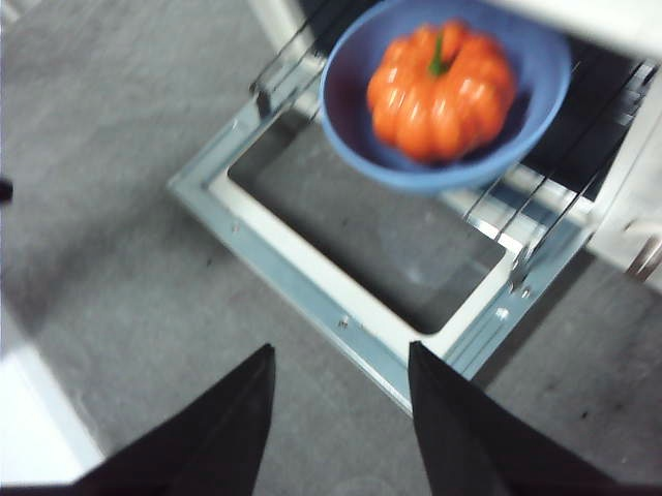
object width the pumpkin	8.0 cm
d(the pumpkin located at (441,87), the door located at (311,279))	15.7 cm
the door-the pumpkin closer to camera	The pumpkin
